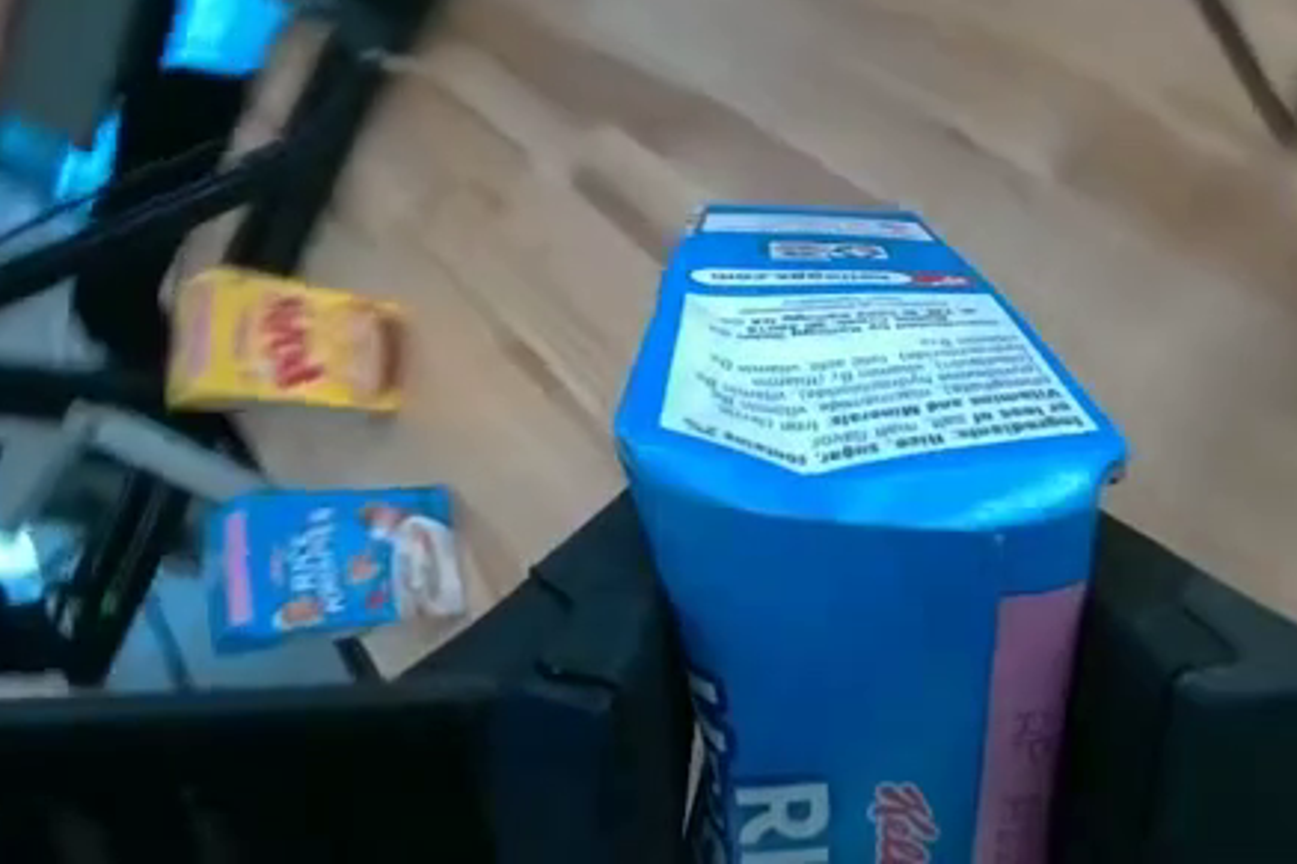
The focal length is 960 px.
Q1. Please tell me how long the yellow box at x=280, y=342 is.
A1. 13.2 cm

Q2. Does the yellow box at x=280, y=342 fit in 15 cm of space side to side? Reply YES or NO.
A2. YES

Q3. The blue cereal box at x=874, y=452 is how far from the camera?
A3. 7.5 cm

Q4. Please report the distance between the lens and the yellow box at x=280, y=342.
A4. 56.3 cm

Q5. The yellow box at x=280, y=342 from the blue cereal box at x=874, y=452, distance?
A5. 56.6 cm

